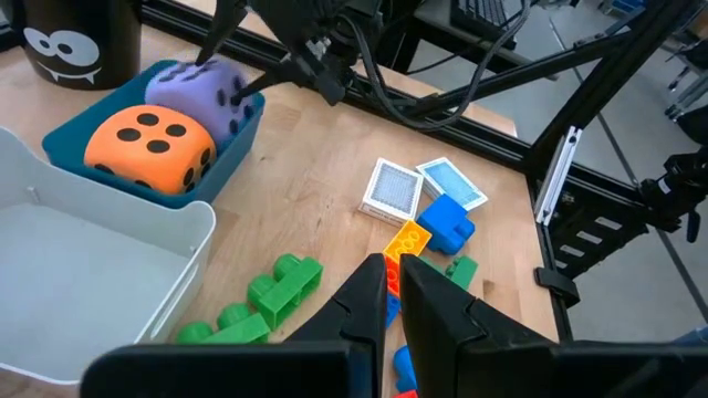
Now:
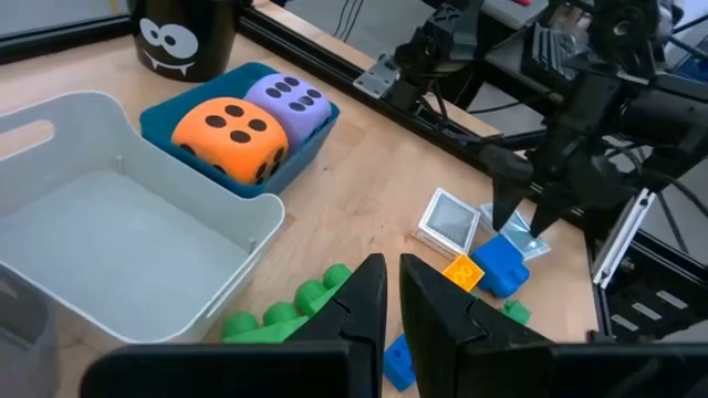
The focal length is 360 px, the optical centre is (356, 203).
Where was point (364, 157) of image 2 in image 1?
[302, 139]
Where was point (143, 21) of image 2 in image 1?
[27, 31]
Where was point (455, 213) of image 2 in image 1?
[398, 181]
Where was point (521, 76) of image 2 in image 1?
[451, 29]
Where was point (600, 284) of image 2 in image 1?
[542, 222]
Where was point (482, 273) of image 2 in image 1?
[430, 235]
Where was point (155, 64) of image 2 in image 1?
[56, 76]
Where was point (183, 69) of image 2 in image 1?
[89, 77]
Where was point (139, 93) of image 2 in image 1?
[44, 111]
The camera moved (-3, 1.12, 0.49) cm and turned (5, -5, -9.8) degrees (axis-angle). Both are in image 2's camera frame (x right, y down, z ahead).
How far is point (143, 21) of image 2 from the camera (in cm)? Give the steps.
In image 1: (27, 31)
Lens distortion: small
Without the rotation = (27, 31) rotated by (-5, 5, 9.8) degrees = (119, 33)
Disparity in x = 119 − 143 = -24 px
Pixels from centre = 119 − 356 = -237 px
Depth = (focal length × move right − pixels from centre × move ahead) / disparity = (360 × (-3) − (-237) × 0.49) / (-24) = (-1080 − (-116.13)) / (-24) = -963.87 / (-24) = 40.2 cm
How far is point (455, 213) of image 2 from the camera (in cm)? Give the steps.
In image 1: (398, 181)
Lens distortion: small
Without the rotation = (398, 181) rotated by (-5, 5, 9.8) degrees = (431, 223)
Disparity in x = 431 − 455 = -24 px
Pixels from centre = 431 − 356 = 75 px
Depth = (focal length × move right − pixels from centre × move ahead) / disparity = (360 × (-3) − 75 × 0.49) / (-24) = (-1080 − 36.75) / (-24) = -1116.75 / (-24) = 46.5 cm
